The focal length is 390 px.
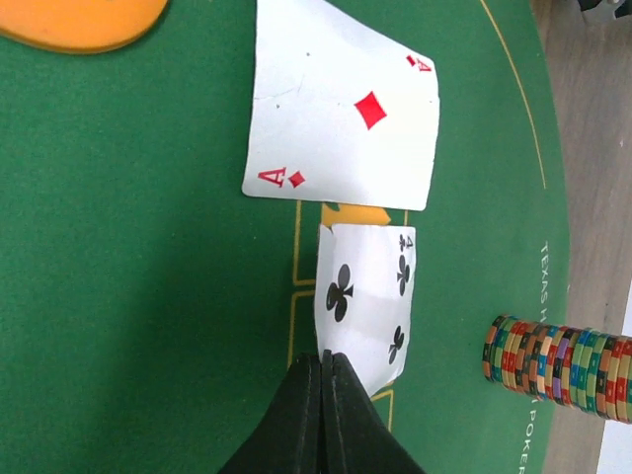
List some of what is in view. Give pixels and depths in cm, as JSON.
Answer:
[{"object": "green poker mat", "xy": [148, 297], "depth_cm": 9.1}, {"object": "orange chip", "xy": [79, 16], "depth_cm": 7.5}]

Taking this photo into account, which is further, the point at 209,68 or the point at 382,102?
the point at 382,102

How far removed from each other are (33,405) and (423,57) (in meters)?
0.162

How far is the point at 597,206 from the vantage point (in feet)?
1.122

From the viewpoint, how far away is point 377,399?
15.2 cm

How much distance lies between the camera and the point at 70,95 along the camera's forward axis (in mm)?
77

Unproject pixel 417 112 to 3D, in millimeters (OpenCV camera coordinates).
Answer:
(40, -48, 148)

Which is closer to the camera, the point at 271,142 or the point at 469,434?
the point at 271,142

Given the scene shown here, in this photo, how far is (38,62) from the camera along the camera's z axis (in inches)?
2.88

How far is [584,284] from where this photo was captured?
0.333 m

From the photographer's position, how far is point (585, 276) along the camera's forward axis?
0.333 m

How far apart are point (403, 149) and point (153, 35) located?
0.092 metres

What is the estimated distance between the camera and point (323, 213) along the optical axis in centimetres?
12.5

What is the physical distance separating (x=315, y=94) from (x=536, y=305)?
22.3 cm

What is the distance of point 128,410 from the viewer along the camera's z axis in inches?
3.53

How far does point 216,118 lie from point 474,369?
0.603 ft

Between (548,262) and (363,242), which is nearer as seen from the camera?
(363,242)

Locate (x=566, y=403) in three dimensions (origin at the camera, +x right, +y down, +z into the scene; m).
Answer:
(0.123, 0.081, 0.186)
